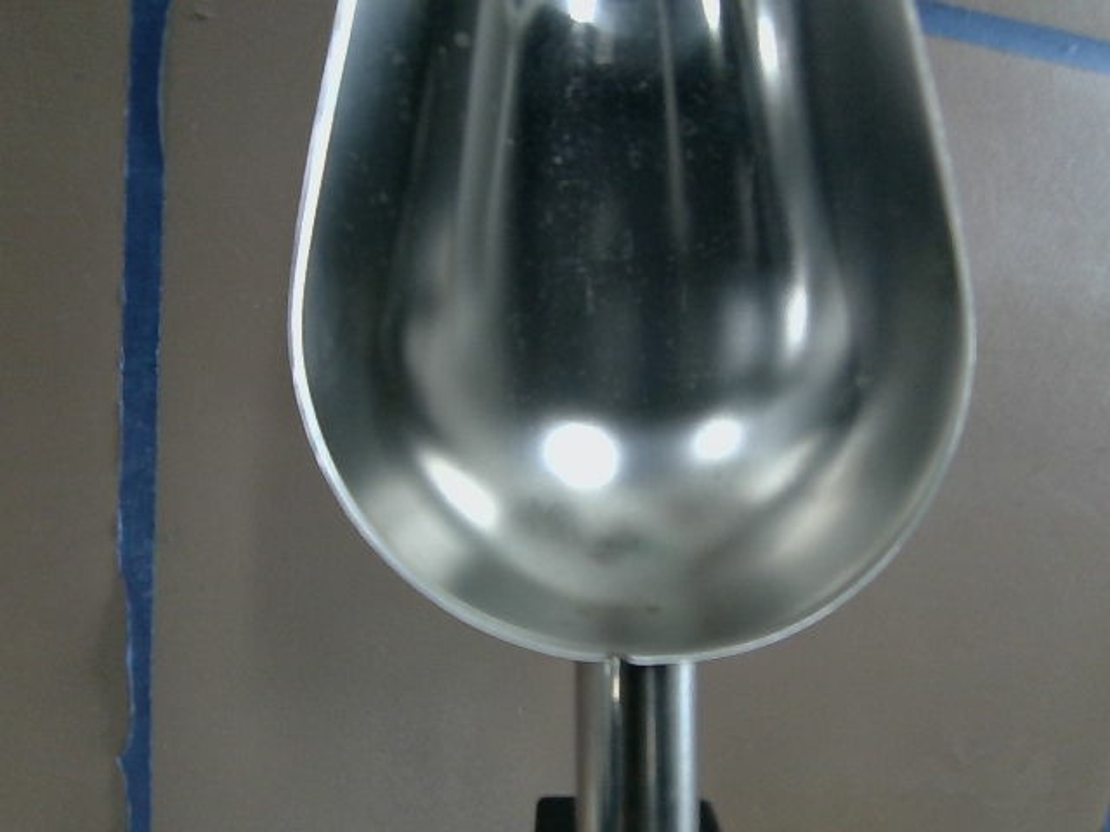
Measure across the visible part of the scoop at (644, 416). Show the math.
Actual size ≈ 12.4 cm
Edges: (304, 416), (961, 416)
Size in pixels = 961 − 304 = 657 px
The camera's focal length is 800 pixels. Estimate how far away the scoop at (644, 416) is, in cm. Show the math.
Depth = focal length × actual size / size in pixels = 800 × 12.4 / 657 = 15.1 cm
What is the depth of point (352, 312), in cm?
14.5
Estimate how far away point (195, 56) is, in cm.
21.2
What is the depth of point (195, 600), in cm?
24.5
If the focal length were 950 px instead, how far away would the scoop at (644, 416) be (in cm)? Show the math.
Depth = focal length × actual size / size in pixels = 950 × 12.4 / 657 = 17.9 cm
